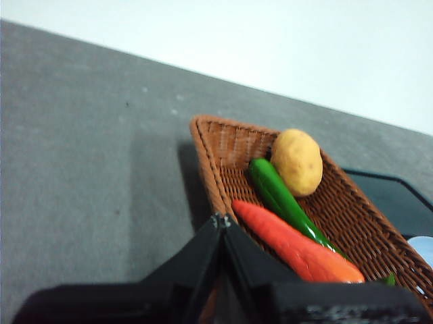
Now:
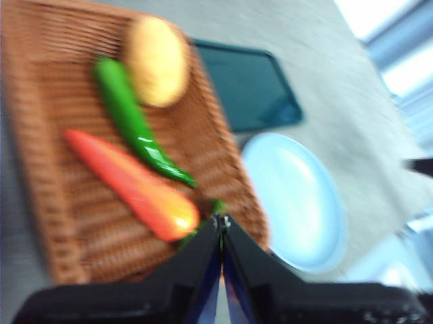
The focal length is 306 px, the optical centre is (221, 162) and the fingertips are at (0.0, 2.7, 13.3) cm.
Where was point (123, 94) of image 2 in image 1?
[275, 180]
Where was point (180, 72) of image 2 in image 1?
[319, 164]
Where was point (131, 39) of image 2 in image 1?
[279, 143]
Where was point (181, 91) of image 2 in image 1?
[320, 182]
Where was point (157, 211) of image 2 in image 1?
[323, 266]
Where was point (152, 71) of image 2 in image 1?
[298, 160]
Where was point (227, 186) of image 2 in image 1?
[396, 266]
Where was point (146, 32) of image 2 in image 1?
[290, 135]
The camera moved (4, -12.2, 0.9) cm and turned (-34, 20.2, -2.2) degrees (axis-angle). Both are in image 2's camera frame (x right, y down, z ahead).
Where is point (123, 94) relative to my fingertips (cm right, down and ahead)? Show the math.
Match in image 1: (275, 180)
Lens distortion: small
Corrected for the turn = (275, 180) rotated by (34, -20.2, 2.2) degrees = (166, -21)
Shift in y = -21 − 94 = -115 px
Pixels from centre = -21 − 162 = -183 px
Depth = (focal length × move down − pixels from centre × move ahead) ÷ shift = (306 × (-12.2) − (-183) × 0.9) ÷ (-115) = (-3733.2 − (-164.7)) ÷ (-115) = -3568.5 ÷ (-115) = 31.0 cm
Right of the camera = (x − centre x) × depth ÷ focal length = (123 − 221) × 31.0 ÷ 306 = -9.9 cm
Down from the camera = (y − centre y) × depth ÷ focal length = (94 − 162) × 31.0 ÷ 306 = -6.9 cm
From the fingertips = (right, down, depth) − fingertips = (-9.9, -6.9, 31.0) − (0.0, 2.7, 13.3) = (-9.9, -9.6, 17.7) cm
Between the fingers? no
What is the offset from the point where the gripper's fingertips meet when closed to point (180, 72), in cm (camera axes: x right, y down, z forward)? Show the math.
Match in image 1: (319, 164)
Lens distortion: small
Corrected for the turn = (319, 164) rotated by (34, -20.2, 2.2) degrees = (216, -35)
Shift in y = -35 − 72 = -107 px
Pixels from centre = -35 − 162 = -197 px
Depth = (focal length × move down − pixels from centre × move ahead) ÷ shift = (306 × (-12.2) − (-197) × 0.9) ÷ (-107) = (-3733.2 − (-177.3)) ÷ (-107) = -3555.9 ÷ (-107) = 33.2 cm
Right of the camera = (x − centre x) × depth ÷ focal length = (180 − 221) × 33.2 ÷ 306 = -4.4 cm
Down from the camera = (y − centre y) × depth ÷ focal length = (72 − 162) × 33.2 ÷ 306 = -9.8 cm
From the fingertips = (right, down, depth) − fingertips = (-4.4, -9.8, 33.2) − (0.0, 2.7, 13.3) = (-4.4, -12.5, 19.9) cm
Between the fingers? no
